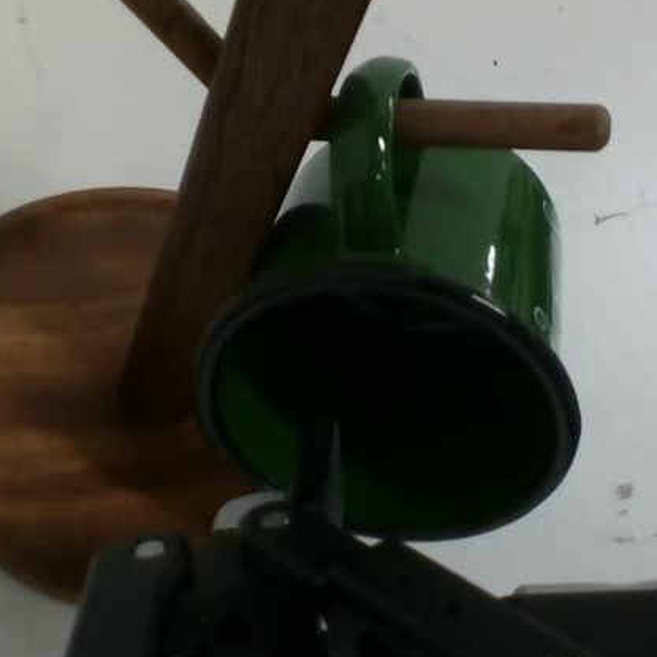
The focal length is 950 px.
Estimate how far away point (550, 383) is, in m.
0.21
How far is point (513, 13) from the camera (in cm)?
50.3
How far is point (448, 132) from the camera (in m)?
0.20
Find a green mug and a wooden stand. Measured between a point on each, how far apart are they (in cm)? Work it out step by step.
Green mug: pixel (393, 320), depth ≈ 29.6 cm
Wooden stand: pixel (59, 456), depth ≈ 27.3 cm
Gap in the image plane ≈ 10.2 cm
Depth gap = 29.6 − 27.3 = 2.3 cm
Distance = √(gap in the image plane² + depth gap²) = √(10.2² + 2.3²) = 10.5 cm
